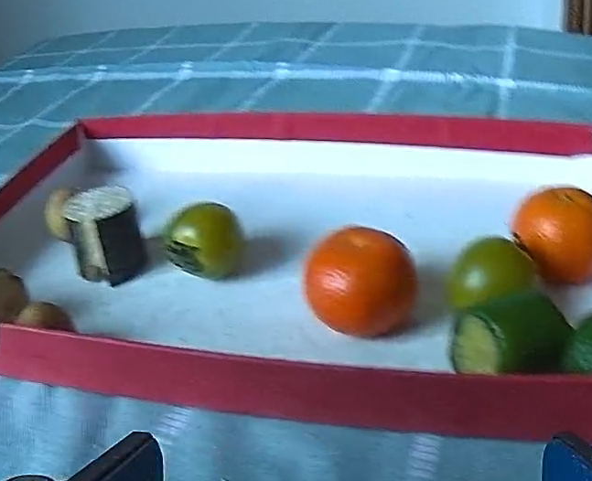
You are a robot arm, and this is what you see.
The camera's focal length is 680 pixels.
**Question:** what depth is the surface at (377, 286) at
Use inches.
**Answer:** 9.9 in

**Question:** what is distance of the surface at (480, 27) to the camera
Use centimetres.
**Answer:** 63.5 cm

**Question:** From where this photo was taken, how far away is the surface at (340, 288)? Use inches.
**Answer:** 10.0 in

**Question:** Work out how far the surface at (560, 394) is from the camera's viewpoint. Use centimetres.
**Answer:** 19.4 cm

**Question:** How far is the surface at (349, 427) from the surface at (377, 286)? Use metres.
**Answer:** 0.054 m

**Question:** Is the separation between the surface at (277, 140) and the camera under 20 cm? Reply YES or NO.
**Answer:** NO

